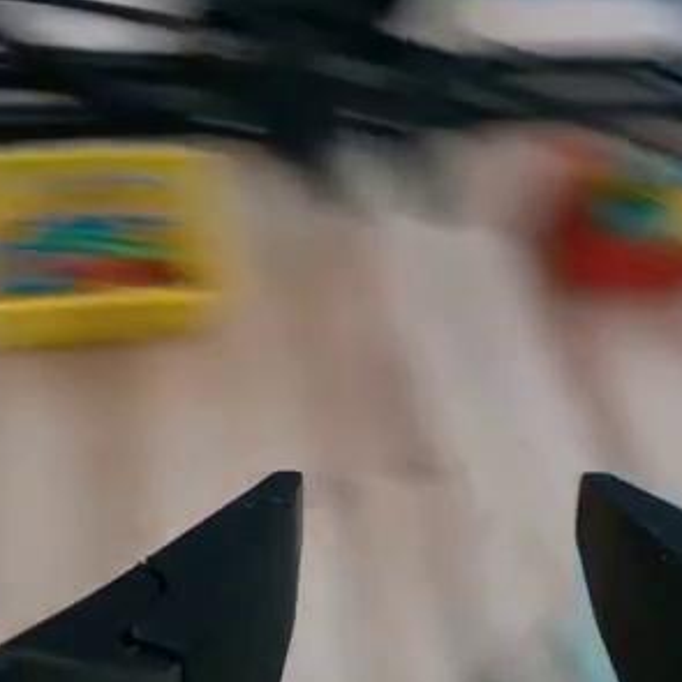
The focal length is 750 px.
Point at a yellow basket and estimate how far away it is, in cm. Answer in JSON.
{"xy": [12, 186], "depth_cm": 45.4}
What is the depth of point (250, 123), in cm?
55.5
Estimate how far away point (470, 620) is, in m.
0.408
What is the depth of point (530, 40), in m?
0.680
